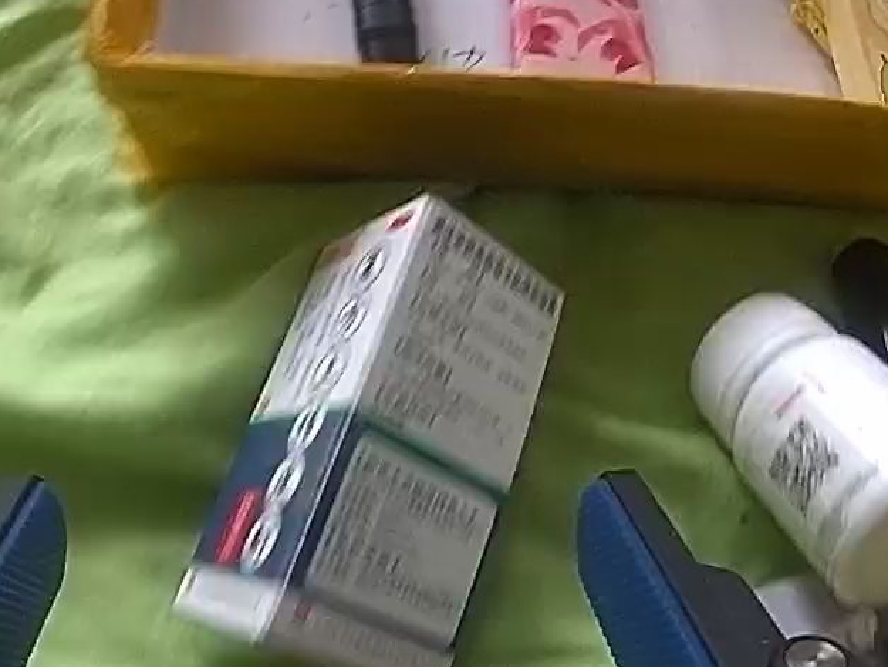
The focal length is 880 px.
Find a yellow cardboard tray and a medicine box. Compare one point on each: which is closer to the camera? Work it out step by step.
Yellow cardboard tray: pixel (201, 114), depth ≈ 16.9 cm
Medicine box: pixel (350, 525), depth ≈ 12.3 cm
Compare the depths: 12.3 < 16.9
Closer to the camera: medicine box
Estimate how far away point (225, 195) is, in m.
0.187
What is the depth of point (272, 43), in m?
0.203
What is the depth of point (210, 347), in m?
0.162
